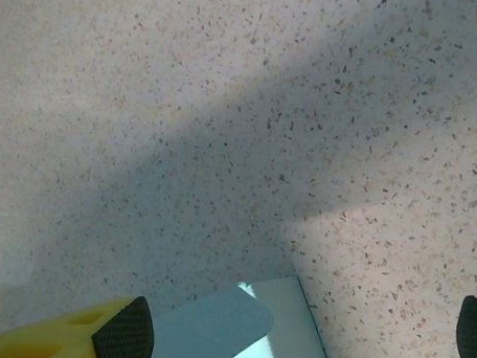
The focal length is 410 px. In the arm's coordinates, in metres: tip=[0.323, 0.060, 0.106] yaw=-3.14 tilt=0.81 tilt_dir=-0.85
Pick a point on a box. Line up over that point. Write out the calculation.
Box: pixel (212, 350)
Spot straight below the gripper: (437, 268)
Error right in the picture ~ -0.054 m
Error up in the picture ~ -0.022 m
Picture right, in the arm's axes = (cos(yaw), sin(yaw)) = (cos(-3.14), sin(-3.14)) = (-1.000, -0.002)
Picture up, in the arm's axes = (-sin(yaw), cos(yaw)) = (0.002, -1.000)
Move = error right * picture right + error up * picture up = -0.054 * (-1.000, -0.002) + (-0.022) * (0.002, -1.000) = (0.054, 0.022) m
New position = tip + move = (0.323, 0.060) + (0.054, 0.022) = (0.377, 0.082) m
Distance to move = sqrt(0.054**2 + 0.022**2) = 0.058 m
Lined up before the move (within 0.02 m)? 0.058 >= 0.02, so no
